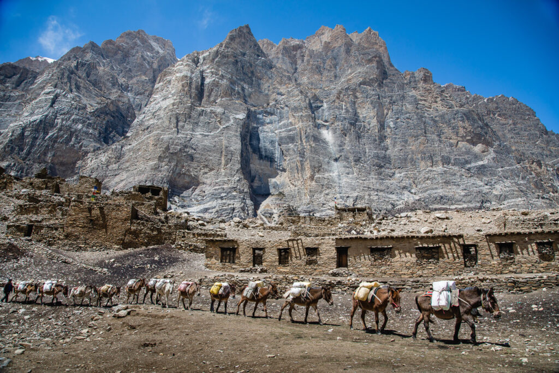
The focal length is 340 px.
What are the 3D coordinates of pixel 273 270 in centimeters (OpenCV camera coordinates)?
(-37, 538, 2186)

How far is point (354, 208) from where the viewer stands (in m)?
47.3

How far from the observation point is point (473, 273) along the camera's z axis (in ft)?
61.5

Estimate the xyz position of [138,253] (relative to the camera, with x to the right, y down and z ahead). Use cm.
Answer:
(-975, 466, 2370)

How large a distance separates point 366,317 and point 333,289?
3156 millimetres

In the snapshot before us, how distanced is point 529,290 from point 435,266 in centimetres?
490

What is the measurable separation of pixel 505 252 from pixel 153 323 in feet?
60.8

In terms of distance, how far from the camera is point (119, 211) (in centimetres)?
2570

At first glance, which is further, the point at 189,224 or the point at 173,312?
the point at 189,224

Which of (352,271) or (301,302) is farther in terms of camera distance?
(352,271)

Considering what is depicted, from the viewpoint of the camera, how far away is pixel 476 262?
19.3 metres

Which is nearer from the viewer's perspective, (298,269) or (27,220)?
(298,269)

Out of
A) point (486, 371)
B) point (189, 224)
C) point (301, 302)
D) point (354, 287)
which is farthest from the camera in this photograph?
point (189, 224)

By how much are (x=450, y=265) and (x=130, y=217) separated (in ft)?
72.0

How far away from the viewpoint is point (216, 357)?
8.83 m

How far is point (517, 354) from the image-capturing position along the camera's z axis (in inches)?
337

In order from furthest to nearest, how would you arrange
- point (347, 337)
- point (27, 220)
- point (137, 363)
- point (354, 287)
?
point (27, 220), point (354, 287), point (347, 337), point (137, 363)

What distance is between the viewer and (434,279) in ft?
58.7

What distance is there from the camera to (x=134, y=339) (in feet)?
35.8

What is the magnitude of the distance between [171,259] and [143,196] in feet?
53.0

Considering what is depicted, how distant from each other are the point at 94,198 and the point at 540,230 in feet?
117

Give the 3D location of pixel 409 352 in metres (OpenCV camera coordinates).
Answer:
(3.32, 4.23, 8.71)

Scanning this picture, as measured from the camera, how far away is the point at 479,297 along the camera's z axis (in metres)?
9.91
